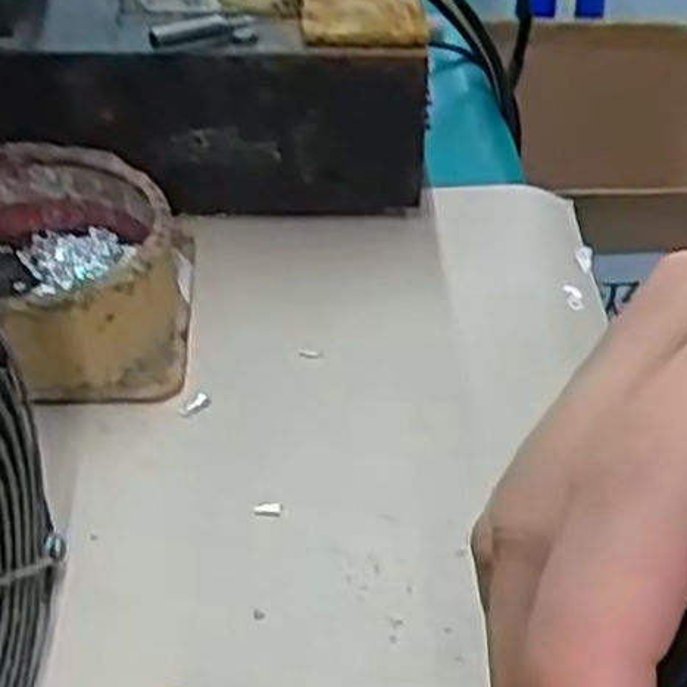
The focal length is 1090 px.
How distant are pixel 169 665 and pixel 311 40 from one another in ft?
0.72

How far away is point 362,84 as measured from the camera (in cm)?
39.6

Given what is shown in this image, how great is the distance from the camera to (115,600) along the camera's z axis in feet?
0.96

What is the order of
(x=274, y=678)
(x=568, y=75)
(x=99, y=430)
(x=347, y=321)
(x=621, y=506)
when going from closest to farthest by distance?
(x=621, y=506), (x=274, y=678), (x=99, y=430), (x=347, y=321), (x=568, y=75)

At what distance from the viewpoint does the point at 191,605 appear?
0.960ft

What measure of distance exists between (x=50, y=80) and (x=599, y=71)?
4.070ft

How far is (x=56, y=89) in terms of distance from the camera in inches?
15.41

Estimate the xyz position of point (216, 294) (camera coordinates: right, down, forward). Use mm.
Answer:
(-44, -17, 387)

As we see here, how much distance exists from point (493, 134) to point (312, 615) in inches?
11.40

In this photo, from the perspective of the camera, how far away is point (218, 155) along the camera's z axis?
41.2 centimetres

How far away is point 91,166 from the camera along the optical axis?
0.39m

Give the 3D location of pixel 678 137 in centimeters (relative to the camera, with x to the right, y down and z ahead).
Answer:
(50.1, -30.8, 161.8)

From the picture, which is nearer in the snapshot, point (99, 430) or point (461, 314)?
point (99, 430)

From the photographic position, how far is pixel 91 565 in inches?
11.97

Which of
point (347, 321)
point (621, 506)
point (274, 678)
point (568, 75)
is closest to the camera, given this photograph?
point (621, 506)

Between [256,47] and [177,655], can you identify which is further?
[256,47]

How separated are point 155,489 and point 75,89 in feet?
0.49

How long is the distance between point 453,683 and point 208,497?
0.09 m

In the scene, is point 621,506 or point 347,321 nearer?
point 621,506

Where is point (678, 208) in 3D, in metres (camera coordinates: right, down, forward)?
(0.364, -0.147, 1.172)

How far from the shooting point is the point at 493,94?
1.684 ft

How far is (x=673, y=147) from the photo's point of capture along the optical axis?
1631mm

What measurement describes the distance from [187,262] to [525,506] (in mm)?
253
